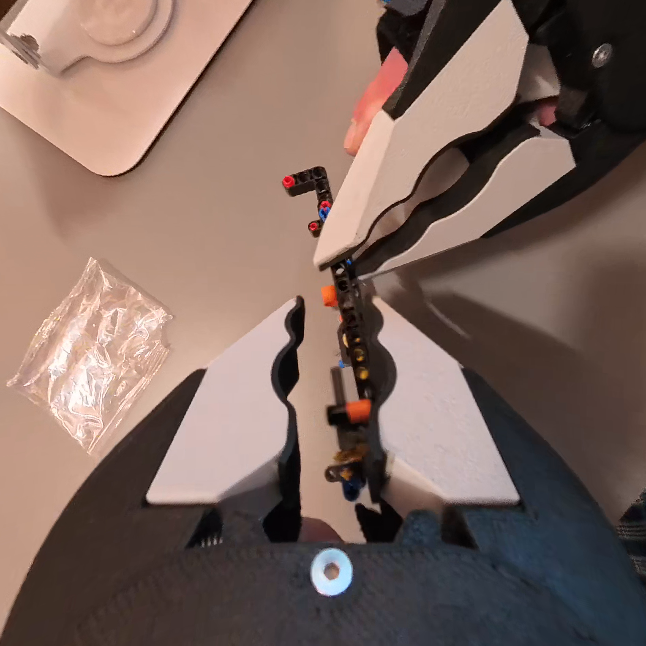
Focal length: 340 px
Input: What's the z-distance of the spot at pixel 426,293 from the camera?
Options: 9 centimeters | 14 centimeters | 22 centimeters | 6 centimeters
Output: 22 centimeters
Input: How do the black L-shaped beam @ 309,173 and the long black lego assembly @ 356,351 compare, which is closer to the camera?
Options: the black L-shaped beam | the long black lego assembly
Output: the long black lego assembly
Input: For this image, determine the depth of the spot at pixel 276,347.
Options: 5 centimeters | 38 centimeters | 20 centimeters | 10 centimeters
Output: 10 centimeters
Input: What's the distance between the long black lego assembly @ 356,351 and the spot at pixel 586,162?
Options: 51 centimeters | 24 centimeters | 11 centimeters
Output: 11 centimeters
